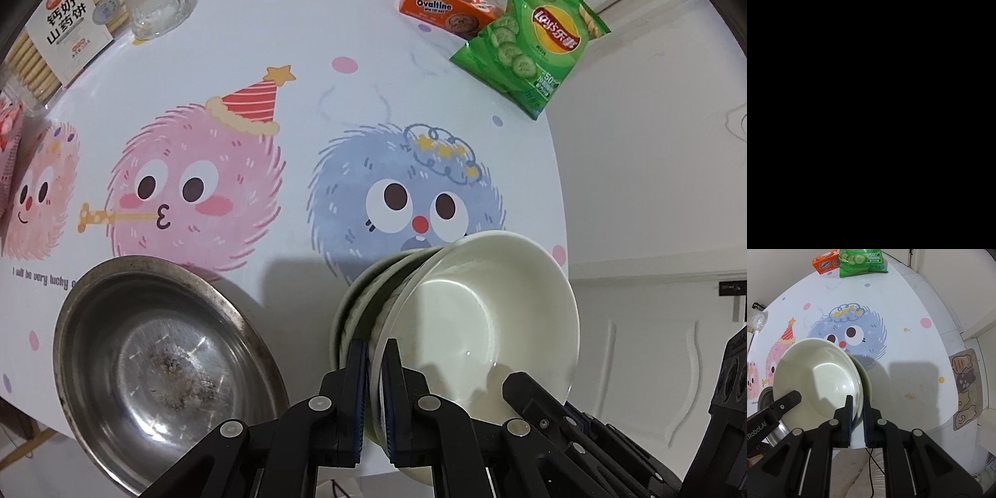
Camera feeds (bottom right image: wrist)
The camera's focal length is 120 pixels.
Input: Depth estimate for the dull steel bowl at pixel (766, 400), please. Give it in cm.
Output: 20.3
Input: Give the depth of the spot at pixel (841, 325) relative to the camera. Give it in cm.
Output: 23.0
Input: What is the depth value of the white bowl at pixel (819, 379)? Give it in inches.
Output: 5.8
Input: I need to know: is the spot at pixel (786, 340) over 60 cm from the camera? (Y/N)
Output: N
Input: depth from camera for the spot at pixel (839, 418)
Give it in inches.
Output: 3.2
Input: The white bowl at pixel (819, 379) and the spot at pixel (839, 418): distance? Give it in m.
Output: 0.085
